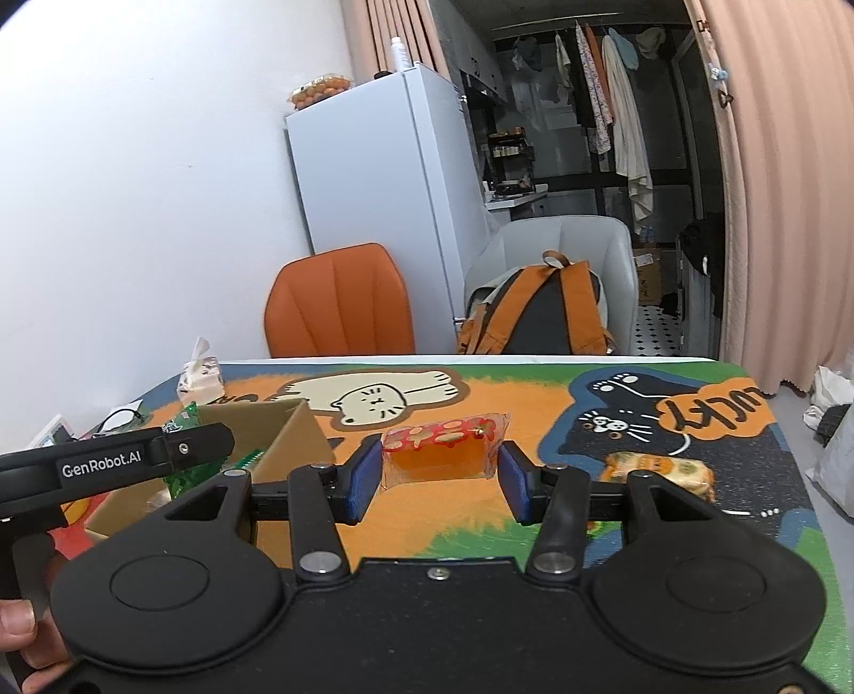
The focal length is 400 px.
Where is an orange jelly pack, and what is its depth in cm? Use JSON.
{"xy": [455, 449], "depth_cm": 13.2}
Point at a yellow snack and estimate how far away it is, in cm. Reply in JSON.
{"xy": [692, 475], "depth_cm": 26.4}
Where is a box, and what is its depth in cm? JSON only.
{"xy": [647, 261], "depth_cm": 249.9}
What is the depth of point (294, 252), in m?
1.312
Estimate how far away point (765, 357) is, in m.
1.285
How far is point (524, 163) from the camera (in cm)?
287.3
